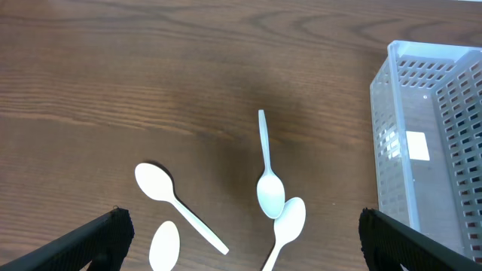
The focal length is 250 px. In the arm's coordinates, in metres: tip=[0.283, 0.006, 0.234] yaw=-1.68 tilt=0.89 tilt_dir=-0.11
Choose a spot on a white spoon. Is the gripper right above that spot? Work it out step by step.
White spoon: pixel (166, 244)
Where the gripper would land: (240, 240)
Gap right in the picture ≈ -0.095 m
Gap up in the picture ≈ -0.005 m
Picture right, in the arm's axes = (cos(yaw), sin(yaw)) = (cos(-1.68), sin(-1.68)) = (-0.109, -0.994)
Picture up, in the arm's axes = (-sin(yaw), cos(yaw)) = (0.994, -0.109)
Move = gap right × picture right + gap up × picture up = -0.095 × (-0.109, -0.994) + (-0.005) × (0.994, -0.109) = (0.005, 0.095) m
New position = tip + move = (0.283, 0.006) + (0.005, 0.095) = (0.288, 0.101) m
Length of the move = √(0.005² + 0.095²) = 0.095 m
Lined up (within 0.02 m)? 0.095 ≥ 0.02, so no
